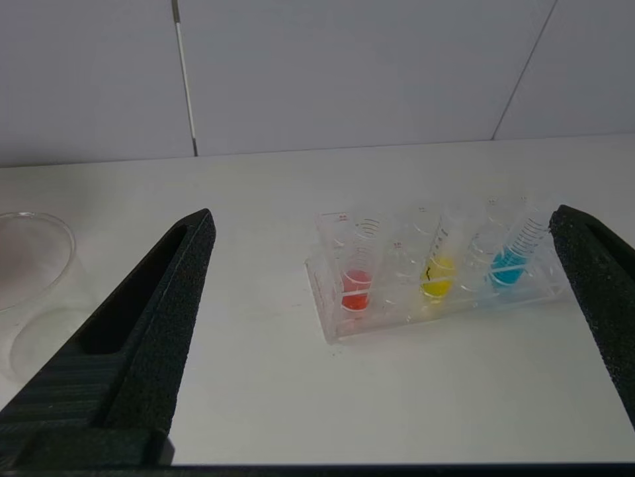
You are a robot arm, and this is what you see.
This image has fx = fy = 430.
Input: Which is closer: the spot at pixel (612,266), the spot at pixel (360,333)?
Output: The spot at pixel (612,266).
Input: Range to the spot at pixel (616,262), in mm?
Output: Approx. 90 millimetres.
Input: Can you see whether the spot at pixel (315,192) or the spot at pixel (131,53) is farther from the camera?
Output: The spot at pixel (315,192).
